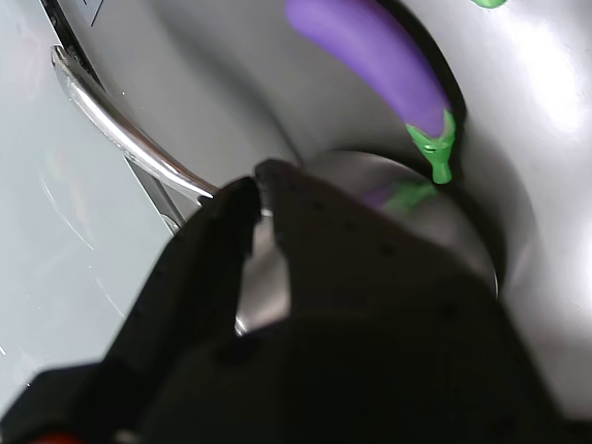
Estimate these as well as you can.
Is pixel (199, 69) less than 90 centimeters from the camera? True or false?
true
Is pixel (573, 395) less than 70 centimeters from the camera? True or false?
true
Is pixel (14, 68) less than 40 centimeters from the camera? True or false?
false
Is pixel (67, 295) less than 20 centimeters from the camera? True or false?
false
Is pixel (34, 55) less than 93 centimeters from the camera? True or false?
true
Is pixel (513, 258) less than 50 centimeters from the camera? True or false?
true
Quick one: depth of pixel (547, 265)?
25.4 centimeters
